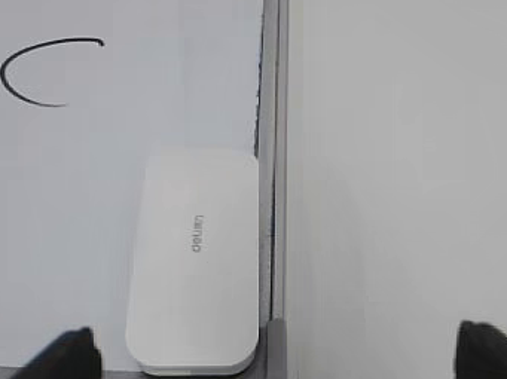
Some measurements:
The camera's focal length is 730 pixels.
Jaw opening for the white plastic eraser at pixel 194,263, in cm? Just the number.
6.2

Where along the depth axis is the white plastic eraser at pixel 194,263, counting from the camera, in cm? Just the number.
37.2

